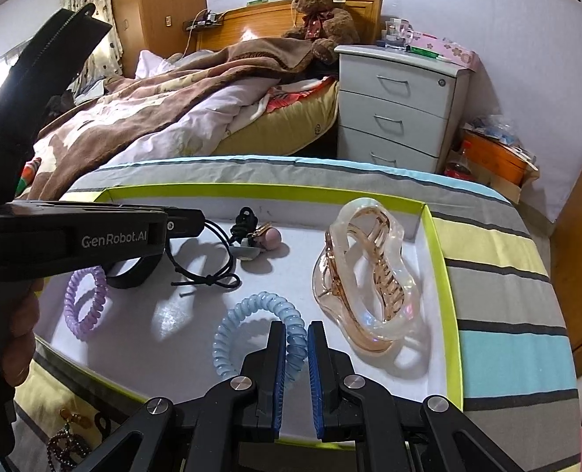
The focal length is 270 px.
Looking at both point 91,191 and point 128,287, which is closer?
point 128,287

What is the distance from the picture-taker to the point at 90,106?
124.7 centimetres

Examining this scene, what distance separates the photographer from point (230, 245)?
17.9cm

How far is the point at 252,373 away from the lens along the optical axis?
0.081m

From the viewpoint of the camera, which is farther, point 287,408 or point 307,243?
point 307,243

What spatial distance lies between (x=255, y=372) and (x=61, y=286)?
198 mm

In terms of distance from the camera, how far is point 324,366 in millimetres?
81

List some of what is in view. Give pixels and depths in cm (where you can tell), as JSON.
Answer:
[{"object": "dark bead bracelet", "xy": [67, 446]}, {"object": "purple spiral hair tie", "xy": [87, 295]}, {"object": "small pink-and-black hair accessory", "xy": [259, 238], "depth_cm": 17.7}, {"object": "blue spiral hair tie", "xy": [248, 318]}]

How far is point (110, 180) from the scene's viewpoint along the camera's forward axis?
0.296 metres

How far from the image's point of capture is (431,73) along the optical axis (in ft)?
1.986

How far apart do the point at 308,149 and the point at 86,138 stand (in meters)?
0.813

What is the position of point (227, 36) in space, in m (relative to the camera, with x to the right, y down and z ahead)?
(-0.441, -1.407, 1.469)

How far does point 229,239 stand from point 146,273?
0.066 meters

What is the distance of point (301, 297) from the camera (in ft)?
0.522

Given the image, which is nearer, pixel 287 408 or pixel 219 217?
pixel 287 408

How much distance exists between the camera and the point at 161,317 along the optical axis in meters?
0.151

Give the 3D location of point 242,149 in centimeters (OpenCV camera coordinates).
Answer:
(-13.4, -24.5, 72.7)

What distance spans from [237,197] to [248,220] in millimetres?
25
